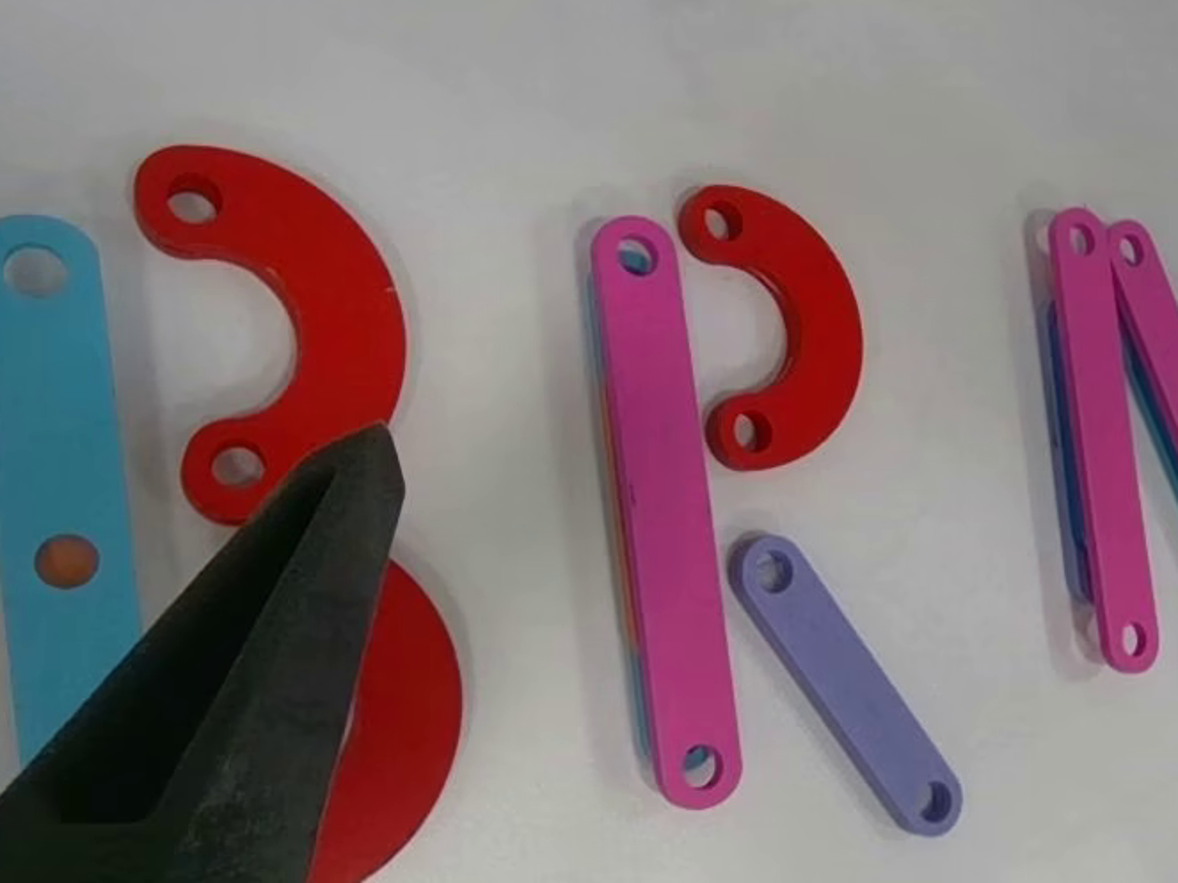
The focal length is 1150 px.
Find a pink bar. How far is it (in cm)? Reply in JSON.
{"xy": [640, 302], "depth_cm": 25.5}
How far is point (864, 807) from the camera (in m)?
0.280
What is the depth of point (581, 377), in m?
0.258
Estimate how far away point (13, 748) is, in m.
0.198
